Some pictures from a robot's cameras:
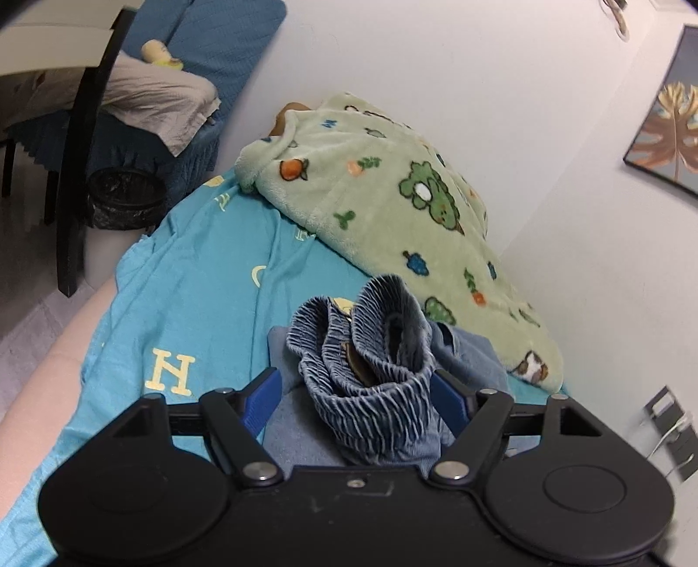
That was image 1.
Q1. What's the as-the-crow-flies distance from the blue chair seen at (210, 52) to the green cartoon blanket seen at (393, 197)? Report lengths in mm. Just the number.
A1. 803

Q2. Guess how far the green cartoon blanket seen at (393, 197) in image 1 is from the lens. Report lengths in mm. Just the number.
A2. 602

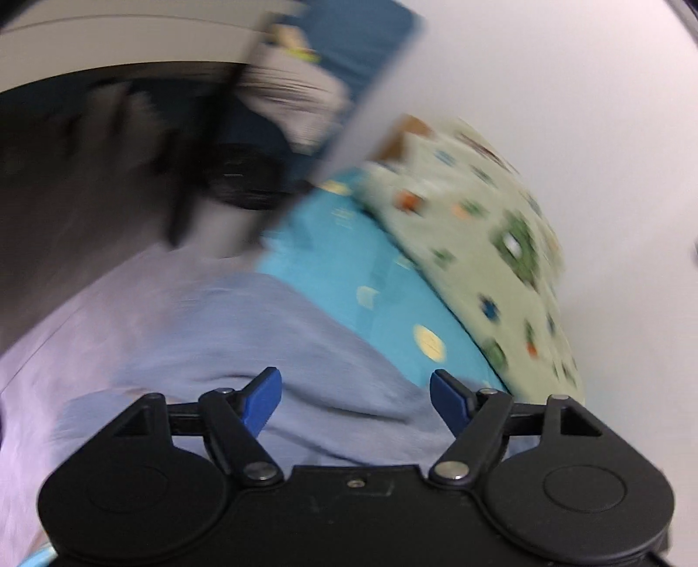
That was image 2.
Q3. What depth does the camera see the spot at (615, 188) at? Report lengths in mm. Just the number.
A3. 907

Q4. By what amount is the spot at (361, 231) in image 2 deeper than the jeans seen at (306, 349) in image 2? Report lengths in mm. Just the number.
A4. 268

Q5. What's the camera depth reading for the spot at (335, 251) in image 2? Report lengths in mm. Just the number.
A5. 541

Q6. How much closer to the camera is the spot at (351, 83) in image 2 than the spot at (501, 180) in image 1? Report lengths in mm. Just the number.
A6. 213

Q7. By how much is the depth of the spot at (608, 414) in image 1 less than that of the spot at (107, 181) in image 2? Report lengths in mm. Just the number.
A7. 123

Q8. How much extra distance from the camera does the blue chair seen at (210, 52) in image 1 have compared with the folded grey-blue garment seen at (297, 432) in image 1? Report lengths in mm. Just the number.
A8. 509

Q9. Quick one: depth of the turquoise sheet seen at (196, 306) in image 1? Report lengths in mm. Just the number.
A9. 303

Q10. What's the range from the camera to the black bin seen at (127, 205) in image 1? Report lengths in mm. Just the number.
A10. 533

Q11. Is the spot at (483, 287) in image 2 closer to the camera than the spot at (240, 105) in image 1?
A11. Yes

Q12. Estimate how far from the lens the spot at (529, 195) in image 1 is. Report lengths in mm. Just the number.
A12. 1159

